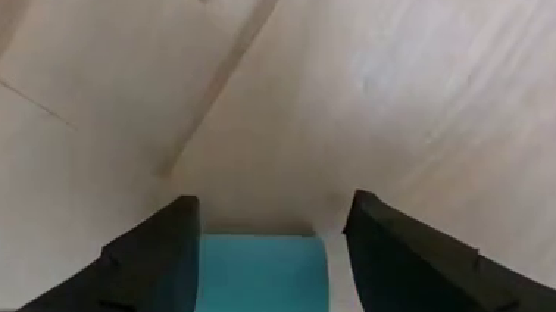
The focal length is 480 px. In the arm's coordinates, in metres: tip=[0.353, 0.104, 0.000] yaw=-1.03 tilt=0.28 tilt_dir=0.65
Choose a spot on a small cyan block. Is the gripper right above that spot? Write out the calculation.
Small cyan block: at (262, 309)
Spot straight below the gripper: (279, 207)
Gap right in the picture ≈ -0.004 m
Gap up in the picture ≈ -0.016 m
Picture right, in the arm's axes = (cos(yaw), sin(yaw)) = (cos(-1.03), sin(-1.03)) = (0.515, -0.857)
Picture up, in the arm's axes = (-sin(yaw), cos(yaw)) = (0.857, 0.515)
Move = gap right × picture right + gap up × picture up = -0.004 × (0.515, -0.857) + (-0.016) × (0.857, 0.515) = (-0.016, -0.005) m
New position = tip + move = (0.353, 0.104) + (-0.016, -0.005) = (0.337, 0.099) m
Length of the move = √((-0.016)² + (-0.005)²) = 0.017 m
Lined up (within 0.02 m)? 0.017 < 0.02, so yes
